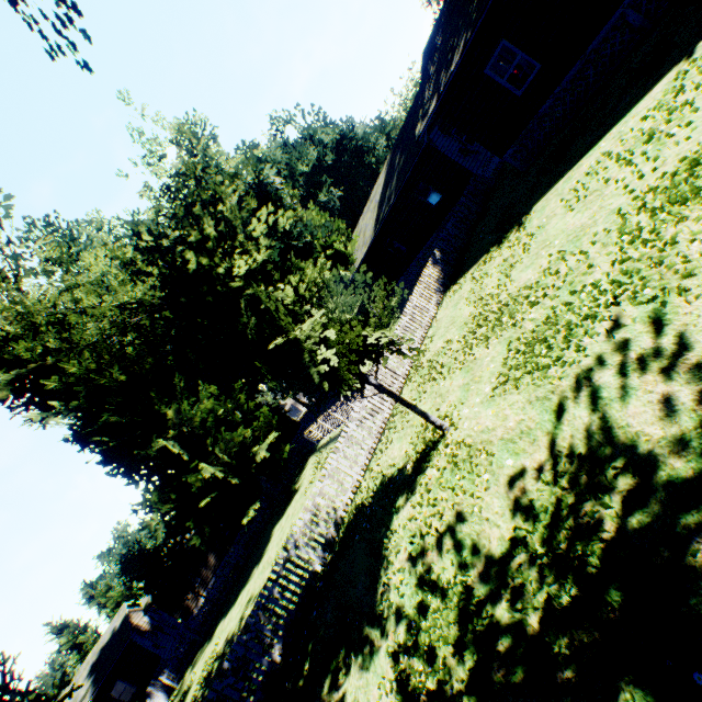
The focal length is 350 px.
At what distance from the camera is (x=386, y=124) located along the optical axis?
4275 cm

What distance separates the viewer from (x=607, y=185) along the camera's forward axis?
721cm

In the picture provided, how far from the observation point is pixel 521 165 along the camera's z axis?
47.9 feet

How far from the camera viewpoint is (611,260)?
5.48 m

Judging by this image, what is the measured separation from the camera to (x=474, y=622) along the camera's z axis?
438cm

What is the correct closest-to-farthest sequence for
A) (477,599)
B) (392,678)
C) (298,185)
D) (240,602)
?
(477,599) < (392,678) < (240,602) < (298,185)

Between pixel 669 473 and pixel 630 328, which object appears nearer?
pixel 669 473

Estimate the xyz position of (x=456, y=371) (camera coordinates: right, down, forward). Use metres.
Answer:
(2.73, 0.52, 9.05)

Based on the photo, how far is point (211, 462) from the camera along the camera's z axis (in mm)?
21250

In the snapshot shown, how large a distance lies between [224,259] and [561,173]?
988cm

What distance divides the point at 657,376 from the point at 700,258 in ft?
5.14

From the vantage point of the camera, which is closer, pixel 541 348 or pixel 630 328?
pixel 630 328

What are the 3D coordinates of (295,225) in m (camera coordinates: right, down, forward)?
(-4.72, -10.70, 29.89)

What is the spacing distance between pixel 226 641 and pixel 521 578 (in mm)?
18316

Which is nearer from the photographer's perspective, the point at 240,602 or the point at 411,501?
the point at 411,501

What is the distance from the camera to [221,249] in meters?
6.75

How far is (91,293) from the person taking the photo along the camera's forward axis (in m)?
19.6

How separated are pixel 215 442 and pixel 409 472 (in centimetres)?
1776

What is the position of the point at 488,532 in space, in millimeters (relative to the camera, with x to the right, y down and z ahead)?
(2034, 2683, 5188)

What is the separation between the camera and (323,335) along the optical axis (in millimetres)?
5988

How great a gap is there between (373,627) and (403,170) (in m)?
21.5

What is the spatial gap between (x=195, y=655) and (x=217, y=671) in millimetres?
10978

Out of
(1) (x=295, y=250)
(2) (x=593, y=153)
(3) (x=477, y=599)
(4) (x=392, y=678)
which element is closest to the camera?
(3) (x=477, y=599)
